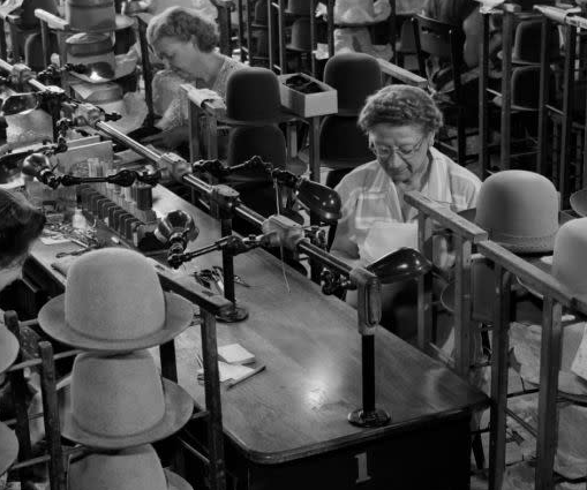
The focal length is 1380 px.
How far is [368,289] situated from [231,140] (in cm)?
211

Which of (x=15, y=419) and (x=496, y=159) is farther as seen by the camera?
(x=496, y=159)

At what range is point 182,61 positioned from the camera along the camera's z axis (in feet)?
19.6

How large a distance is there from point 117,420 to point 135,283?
12.3 inches

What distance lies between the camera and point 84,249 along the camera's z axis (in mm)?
4584

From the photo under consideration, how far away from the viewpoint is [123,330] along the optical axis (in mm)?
2997

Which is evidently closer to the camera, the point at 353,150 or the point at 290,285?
the point at 290,285

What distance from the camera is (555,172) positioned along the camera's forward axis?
7536 mm

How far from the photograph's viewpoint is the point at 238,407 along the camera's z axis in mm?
3507

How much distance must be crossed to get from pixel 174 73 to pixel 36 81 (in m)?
1.11

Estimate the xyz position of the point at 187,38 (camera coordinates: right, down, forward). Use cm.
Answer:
(-46, -89, 594)

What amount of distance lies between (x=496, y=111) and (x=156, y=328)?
18.3 feet

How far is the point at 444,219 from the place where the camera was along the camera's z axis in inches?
140

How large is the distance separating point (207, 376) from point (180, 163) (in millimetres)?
942

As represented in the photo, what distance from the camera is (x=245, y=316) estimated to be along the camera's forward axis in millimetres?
4010

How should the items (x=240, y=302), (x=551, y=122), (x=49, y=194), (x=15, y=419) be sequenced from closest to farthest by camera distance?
(x=15, y=419), (x=240, y=302), (x=49, y=194), (x=551, y=122)

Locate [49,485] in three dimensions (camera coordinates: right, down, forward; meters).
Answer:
(-0.60, 0.59, 3.34)

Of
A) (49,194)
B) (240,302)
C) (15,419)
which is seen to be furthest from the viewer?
(49,194)

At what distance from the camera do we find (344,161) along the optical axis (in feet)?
19.3

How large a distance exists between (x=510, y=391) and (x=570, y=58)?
2.86m

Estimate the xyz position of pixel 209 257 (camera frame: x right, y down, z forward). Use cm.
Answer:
(-27, 4, 447)

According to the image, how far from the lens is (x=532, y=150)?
7607 mm
